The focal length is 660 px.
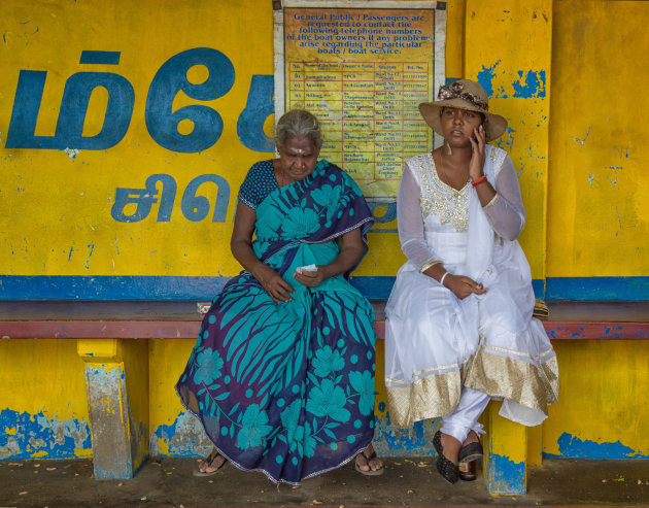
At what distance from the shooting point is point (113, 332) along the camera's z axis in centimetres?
338

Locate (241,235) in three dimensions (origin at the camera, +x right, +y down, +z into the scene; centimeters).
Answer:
(-46, -10, 366)

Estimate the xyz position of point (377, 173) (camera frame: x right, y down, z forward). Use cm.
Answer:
(32, -49, 400)

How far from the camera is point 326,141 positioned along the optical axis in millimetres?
4008

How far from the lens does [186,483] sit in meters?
3.55

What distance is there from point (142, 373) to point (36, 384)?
0.67 metres

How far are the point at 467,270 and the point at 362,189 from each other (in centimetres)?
100

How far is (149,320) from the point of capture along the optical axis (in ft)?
11.1

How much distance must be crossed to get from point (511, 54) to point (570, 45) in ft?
1.58

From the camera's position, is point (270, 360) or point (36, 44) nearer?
point (270, 360)

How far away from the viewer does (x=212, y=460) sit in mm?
3531

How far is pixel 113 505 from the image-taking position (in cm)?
329

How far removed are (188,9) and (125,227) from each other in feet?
4.46

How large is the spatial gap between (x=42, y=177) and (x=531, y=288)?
2881 millimetres

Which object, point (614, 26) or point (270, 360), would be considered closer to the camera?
point (270, 360)

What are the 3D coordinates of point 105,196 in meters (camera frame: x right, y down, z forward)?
(-1.32, -0.35, 3.98)

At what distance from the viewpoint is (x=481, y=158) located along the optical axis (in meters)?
3.28

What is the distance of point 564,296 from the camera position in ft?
13.0

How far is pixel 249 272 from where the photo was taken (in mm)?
3586

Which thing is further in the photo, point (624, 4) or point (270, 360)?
point (624, 4)

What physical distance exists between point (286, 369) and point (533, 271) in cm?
154
